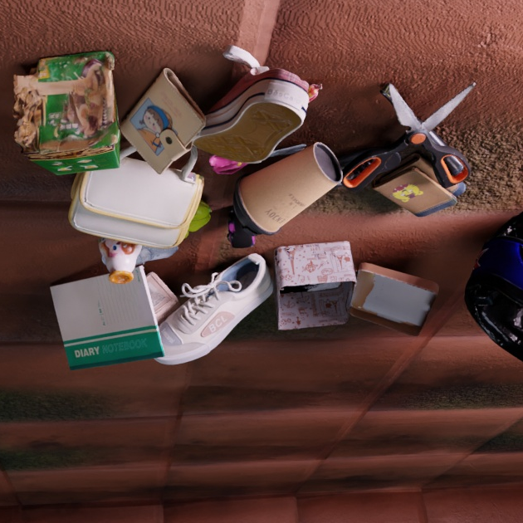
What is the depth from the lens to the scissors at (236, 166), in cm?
102.5
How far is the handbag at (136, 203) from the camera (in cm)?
100.8
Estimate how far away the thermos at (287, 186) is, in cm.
101.9
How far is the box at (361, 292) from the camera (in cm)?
128.7
